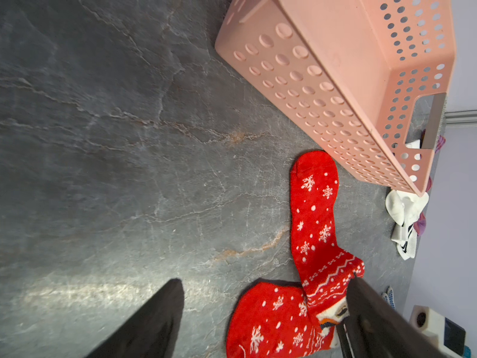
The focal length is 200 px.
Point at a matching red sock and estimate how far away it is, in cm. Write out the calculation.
Location: (327, 266)
Opposite edges: (299, 158), (344, 316)
Size in the image = √((344 - 299)² + (316 - 158)²) = 164 px
Physical size ≈ 18.7 cm
Distance = focal length · physical size / size in the image = 200 · 18.7 / 164 = 22.8 cm
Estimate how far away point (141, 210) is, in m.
0.137
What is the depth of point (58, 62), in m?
0.106
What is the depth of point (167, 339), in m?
0.082
